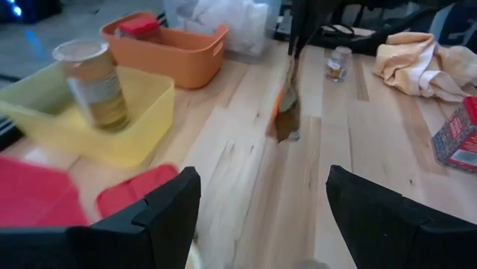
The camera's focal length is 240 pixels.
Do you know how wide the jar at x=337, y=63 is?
3.9 centimeters

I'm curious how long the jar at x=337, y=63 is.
6.9 centimeters

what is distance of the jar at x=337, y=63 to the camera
47.8 centimeters

